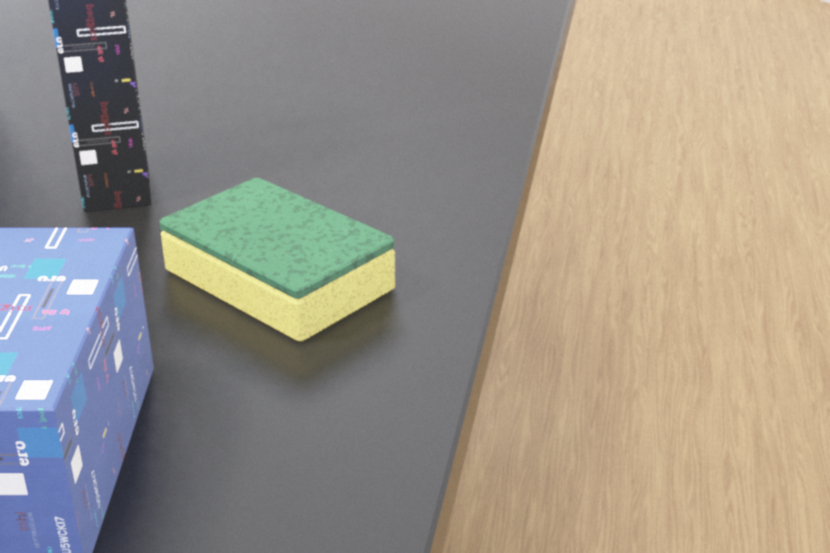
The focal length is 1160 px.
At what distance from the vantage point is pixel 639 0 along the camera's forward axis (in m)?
3.042

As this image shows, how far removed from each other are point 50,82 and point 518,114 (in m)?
0.332

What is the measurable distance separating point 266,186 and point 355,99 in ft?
0.648

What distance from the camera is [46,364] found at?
0.399 metres

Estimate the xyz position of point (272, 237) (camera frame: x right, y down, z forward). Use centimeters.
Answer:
(-6.9, -1.9, 56.5)

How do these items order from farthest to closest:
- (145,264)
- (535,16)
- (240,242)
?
(535,16) → (145,264) → (240,242)

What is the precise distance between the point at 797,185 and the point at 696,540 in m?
0.985

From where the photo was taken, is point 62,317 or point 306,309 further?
point 306,309

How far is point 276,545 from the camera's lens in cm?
42.6

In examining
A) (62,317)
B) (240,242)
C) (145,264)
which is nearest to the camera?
(62,317)

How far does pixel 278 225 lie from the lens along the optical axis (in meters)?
0.574

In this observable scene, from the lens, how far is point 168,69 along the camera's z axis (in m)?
0.841

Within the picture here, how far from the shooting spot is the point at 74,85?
0.612m

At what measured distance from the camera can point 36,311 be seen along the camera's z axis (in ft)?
1.402

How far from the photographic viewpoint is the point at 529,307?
5.767 feet

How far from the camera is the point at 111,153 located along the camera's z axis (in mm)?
636

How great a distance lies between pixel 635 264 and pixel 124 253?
4.842 ft

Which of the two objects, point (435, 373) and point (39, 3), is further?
point (39, 3)

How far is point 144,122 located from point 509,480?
80.3 centimetres

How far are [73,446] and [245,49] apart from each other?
0.530m

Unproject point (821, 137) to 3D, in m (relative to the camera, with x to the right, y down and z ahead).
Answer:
(0.804, -0.274, 2.290)

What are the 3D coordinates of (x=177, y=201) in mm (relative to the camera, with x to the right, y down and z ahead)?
(-136, -43, 662)
